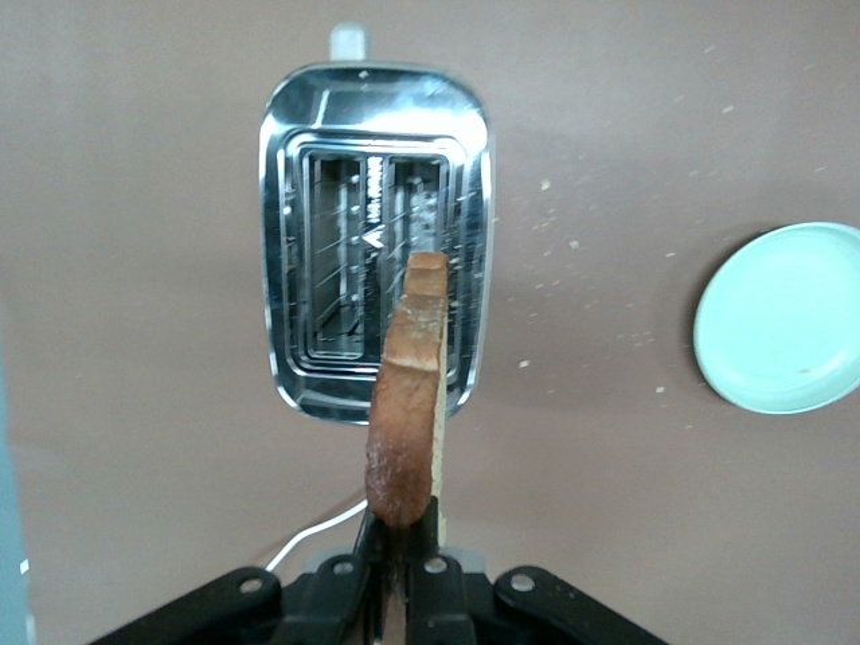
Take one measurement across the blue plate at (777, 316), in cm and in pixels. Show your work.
Real span ≈ 19.4 cm
Edge pixels: (776, 230), (776, 413)
Span in pixels = 413 - 230 = 183 px
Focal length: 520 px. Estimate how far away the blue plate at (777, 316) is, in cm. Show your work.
Depth = focal length * real span / span in pixels = 520 * 19.4 / 183 = 55.1 cm
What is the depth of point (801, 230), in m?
0.498
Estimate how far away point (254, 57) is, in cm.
48.0
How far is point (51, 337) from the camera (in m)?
0.562
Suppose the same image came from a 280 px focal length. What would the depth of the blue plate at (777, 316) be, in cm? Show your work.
Depth = focal length * real span / span in pixels = 280 * 19.4 / 183 = 29.7 cm
